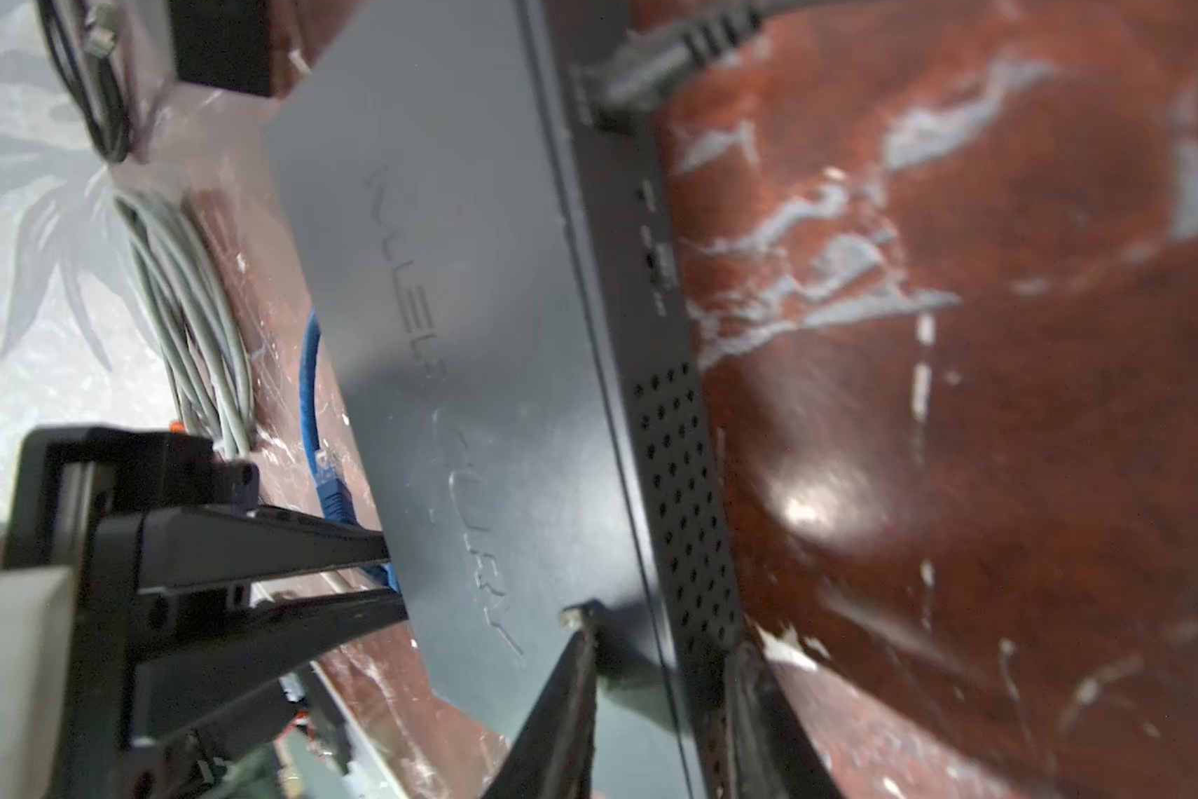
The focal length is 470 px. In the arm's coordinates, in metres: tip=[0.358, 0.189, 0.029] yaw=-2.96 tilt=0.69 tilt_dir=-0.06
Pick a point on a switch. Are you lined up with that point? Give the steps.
Switch: pixel (473, 323)
Going straight down, the gripper lands at: (651, 652)
Gap right in the image ≈ -0.037 m
Gap up in the image ≈ 0.059 m
Image right, in the arm's axes = (cos(yaw), sin(yaw)) = (cos(-2.96), sin(-2.96)) = (-0.984, -0.181)
Image up, in the arm's axes = (-sin(yaw), cos(yaw)) = (0.181, -0.984)
Move = gap right · image right + gap up · image up = -0.037 · (-0.984, -0.181) + 0.059 · (0.181, -0.984) = (0.047, -0.051) m
Goal = tip + move = (0.358, 0.189) + (0.047, -0.051) = (0.405, 0.138) m
Distance to move = √(0.047² + (-0.051)²) = 0.069 m
Lined up (within 0.02 m)? 0.069 ≥ 0.02, so no
